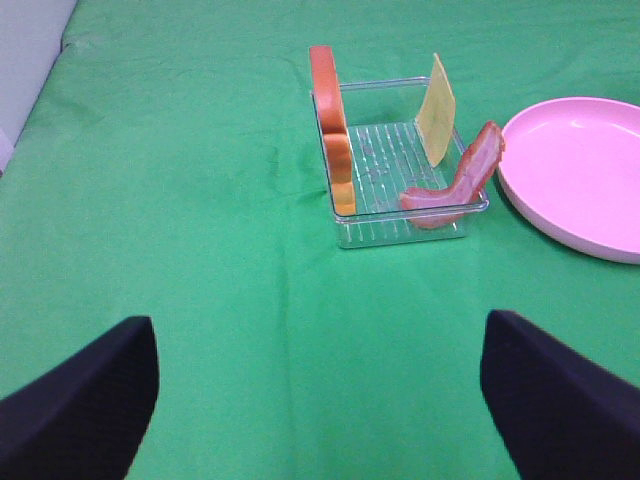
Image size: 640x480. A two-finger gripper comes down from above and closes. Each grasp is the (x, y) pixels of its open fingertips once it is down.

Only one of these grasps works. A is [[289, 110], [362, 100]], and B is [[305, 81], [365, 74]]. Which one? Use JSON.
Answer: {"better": "A", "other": "off_balance"}

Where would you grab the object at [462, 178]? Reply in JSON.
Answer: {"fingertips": [[303, 123], [354, 115]]}

